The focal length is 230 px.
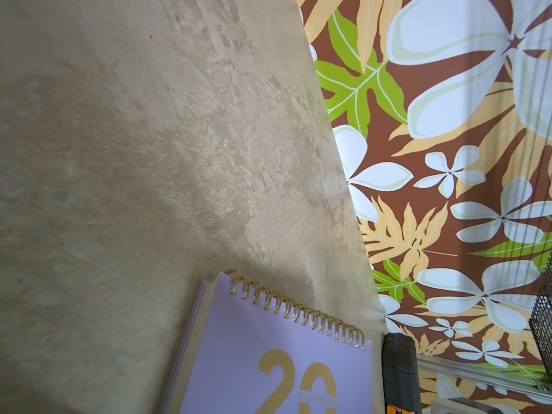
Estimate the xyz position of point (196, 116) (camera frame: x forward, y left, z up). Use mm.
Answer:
(133, 47, 50)

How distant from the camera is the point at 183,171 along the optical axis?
0.12m

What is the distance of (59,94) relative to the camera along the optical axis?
7.6 centimetres

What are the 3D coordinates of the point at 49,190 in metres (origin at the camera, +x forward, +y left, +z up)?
(0.072, 0.077, 0.005)

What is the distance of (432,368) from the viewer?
822mm

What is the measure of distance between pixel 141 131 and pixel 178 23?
0.07m

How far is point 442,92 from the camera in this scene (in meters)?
0.35

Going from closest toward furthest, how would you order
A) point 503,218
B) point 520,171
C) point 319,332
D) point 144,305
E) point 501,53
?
point 144,305, point 319,332, point 501,53, point 520,171, point 503,218

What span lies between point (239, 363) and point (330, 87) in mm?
389

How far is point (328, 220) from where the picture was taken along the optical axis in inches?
12.90

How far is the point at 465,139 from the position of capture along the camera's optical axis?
38.2cm

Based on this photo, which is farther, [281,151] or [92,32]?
[281,151]

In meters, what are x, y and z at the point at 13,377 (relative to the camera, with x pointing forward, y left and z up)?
(0.062, 0.078, -0.048)

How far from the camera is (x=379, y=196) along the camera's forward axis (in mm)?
496

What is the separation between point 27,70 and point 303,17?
0.36 metres

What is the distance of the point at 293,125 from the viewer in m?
0.25

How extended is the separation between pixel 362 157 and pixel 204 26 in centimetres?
37.1

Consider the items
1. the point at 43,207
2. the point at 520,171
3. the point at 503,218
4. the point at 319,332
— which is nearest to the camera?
the point at 43,207

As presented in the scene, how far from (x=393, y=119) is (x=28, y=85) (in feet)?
1.42

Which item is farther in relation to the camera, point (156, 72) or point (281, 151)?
point (281, 151)

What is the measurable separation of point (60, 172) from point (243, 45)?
16.0 cm

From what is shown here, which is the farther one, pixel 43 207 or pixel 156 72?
pixel 156 72

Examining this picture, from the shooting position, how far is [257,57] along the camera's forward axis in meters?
0.20
